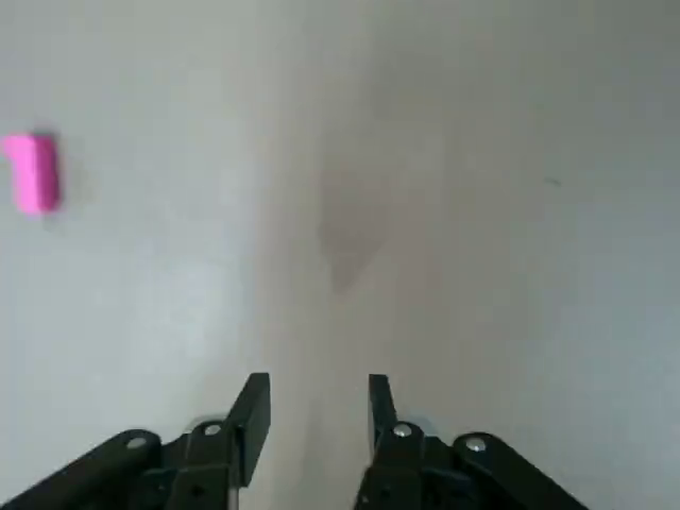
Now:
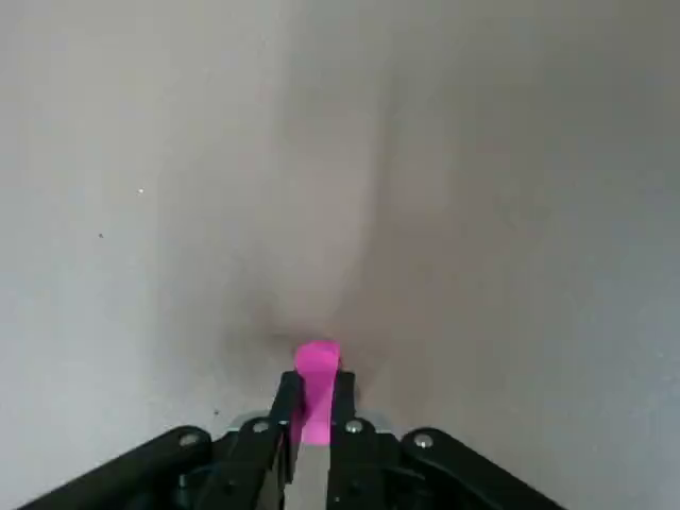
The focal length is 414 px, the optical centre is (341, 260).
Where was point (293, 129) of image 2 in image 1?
out of view
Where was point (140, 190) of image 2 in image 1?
out of view
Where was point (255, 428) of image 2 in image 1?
on the gripper
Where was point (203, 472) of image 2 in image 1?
on the gripper
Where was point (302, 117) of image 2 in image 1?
out of view
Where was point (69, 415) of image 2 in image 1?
out of view
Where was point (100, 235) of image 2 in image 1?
out of view
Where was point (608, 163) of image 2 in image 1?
out of view
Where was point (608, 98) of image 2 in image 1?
out of view
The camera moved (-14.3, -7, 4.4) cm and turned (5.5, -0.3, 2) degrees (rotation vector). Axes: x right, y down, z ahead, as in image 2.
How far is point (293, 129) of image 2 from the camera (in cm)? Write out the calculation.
Match in image 1: out of view, so can't triangulate
Depth: about 15.4 cm
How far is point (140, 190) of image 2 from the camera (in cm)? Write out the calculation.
Match in image 1: out of view, so can't triangulate
Depth: about 15.9 cm
